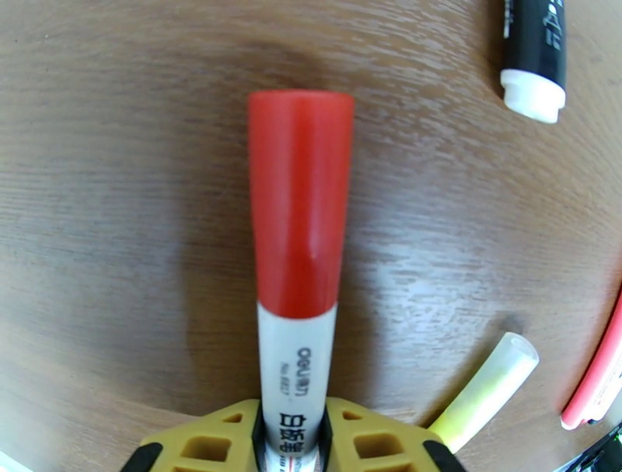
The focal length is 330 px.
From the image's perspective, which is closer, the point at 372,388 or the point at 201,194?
the point at 201,194

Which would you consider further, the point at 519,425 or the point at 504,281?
the point at 519,425

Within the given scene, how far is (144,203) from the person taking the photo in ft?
0.20

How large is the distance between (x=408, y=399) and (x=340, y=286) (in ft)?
0.16

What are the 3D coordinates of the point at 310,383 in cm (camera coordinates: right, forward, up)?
(0.3, 6.5, -2.9)

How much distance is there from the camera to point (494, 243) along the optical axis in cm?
6.9

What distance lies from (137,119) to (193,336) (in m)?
0.05

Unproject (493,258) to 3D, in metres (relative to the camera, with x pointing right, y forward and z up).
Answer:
(0.049, 0.070, -0.003)

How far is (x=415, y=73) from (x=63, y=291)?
0.10 metres

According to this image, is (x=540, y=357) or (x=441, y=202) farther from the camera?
(x=540, y=357)

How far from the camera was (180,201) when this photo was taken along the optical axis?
62 millimetres

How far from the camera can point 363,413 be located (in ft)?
0.25

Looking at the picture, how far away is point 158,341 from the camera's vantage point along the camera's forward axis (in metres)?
0.08

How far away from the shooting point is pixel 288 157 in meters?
0.05

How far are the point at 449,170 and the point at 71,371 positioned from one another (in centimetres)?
12.3

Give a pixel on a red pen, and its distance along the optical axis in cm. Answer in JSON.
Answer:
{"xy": [295, 365], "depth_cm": 6.2}

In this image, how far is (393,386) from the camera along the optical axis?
0.09 metres

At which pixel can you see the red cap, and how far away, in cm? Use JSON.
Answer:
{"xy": [299, 209], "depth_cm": 4.9}

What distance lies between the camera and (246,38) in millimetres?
50
